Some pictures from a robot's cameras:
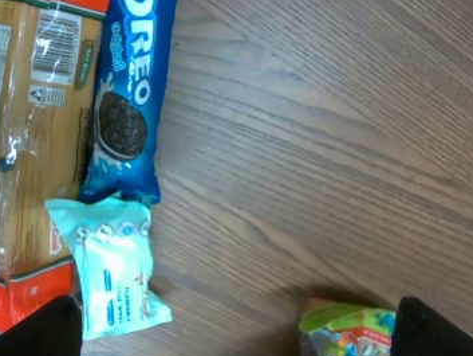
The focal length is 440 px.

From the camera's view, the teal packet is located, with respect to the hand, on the left.
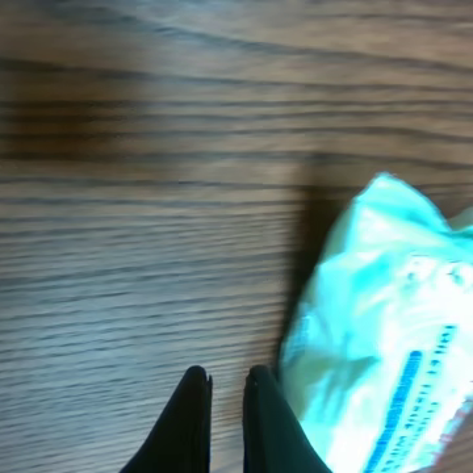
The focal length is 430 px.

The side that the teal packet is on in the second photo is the right.
